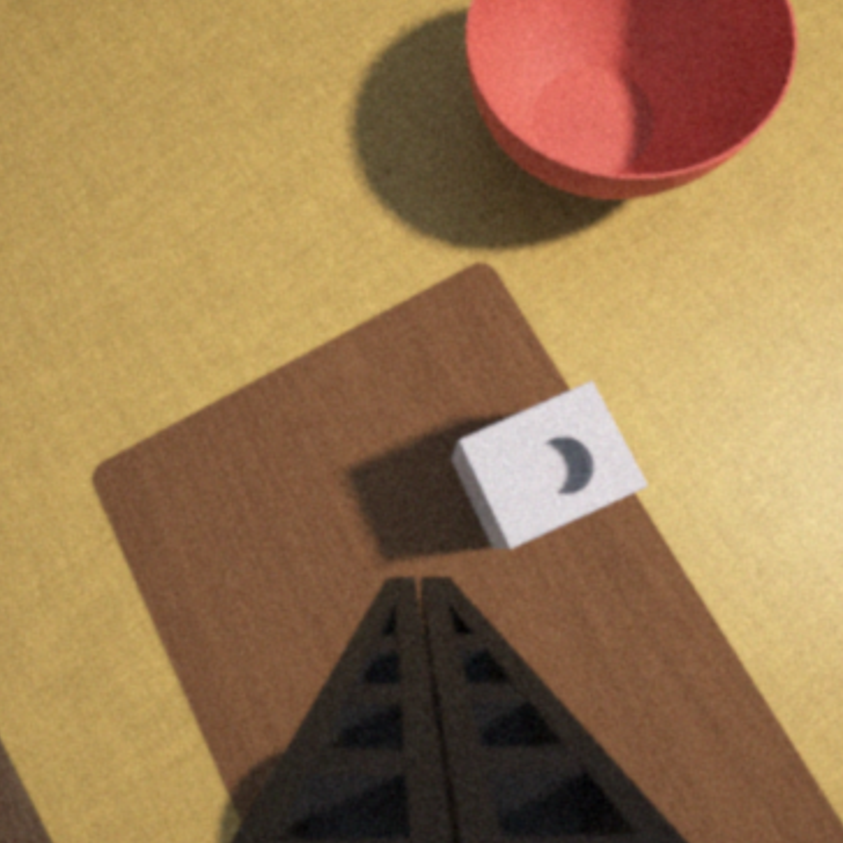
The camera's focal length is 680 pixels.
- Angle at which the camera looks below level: 80 degrees
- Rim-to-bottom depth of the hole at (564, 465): 1.0 centimeters
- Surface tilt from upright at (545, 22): 41 degrees
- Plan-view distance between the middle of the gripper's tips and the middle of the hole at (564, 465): 7.0 centimeters
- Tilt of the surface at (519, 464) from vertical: 90 degrees
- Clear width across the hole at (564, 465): 2.4 centimeters
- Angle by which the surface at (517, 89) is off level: 42 degrees
